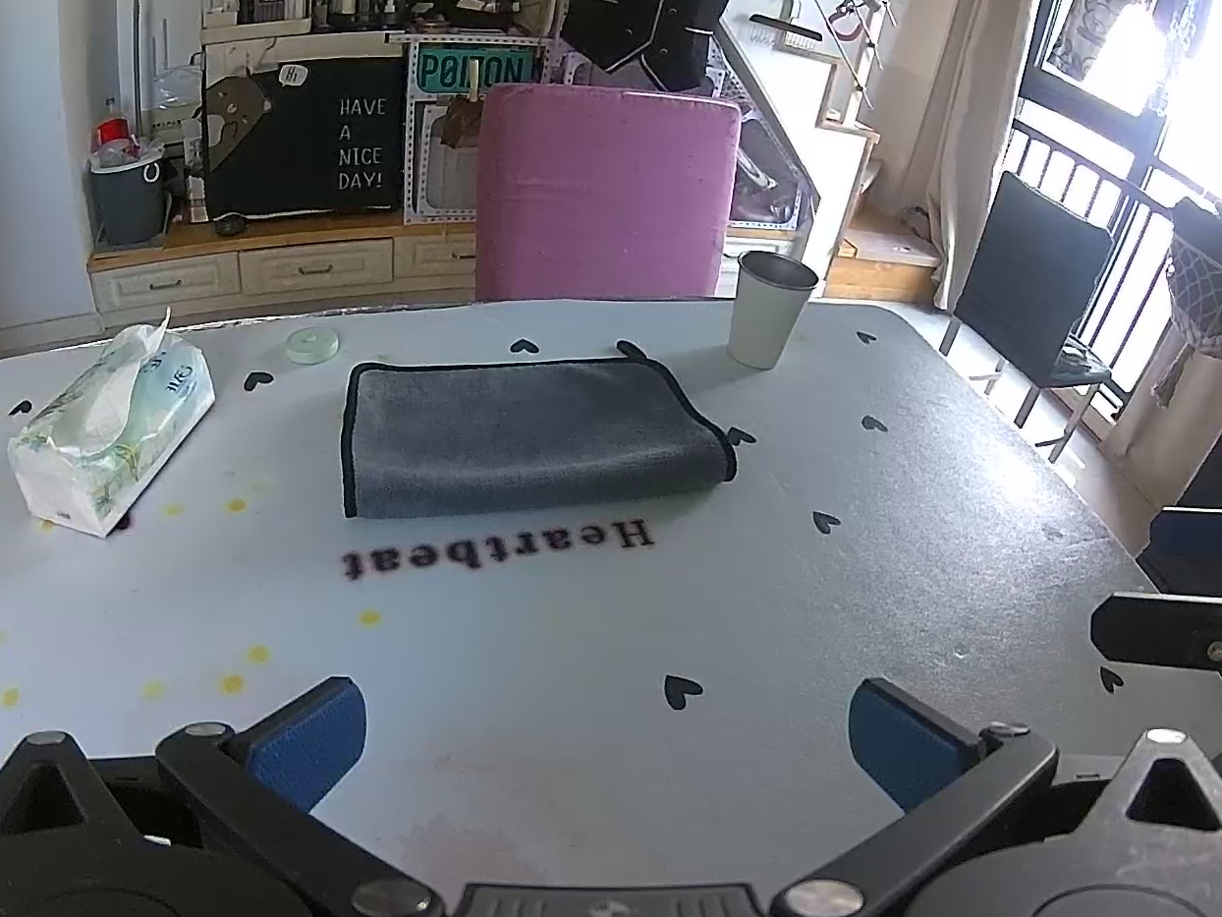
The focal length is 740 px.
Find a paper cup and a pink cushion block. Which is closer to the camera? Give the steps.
Paper cup: pixel (775, 286), depth: about 66.0 cm
Pink cushion block: pixel (606, 193), depth: about 192.0 cm
Depths: 66.0 < 192.0
Closer to the camera: paper cup
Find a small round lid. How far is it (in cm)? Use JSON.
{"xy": [311, 344], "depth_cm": 63.3}
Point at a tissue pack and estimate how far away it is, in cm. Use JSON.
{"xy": [82, 459], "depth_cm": 40.8}
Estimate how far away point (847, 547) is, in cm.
55.8
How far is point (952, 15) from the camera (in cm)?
233.8
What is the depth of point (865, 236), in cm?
274.1
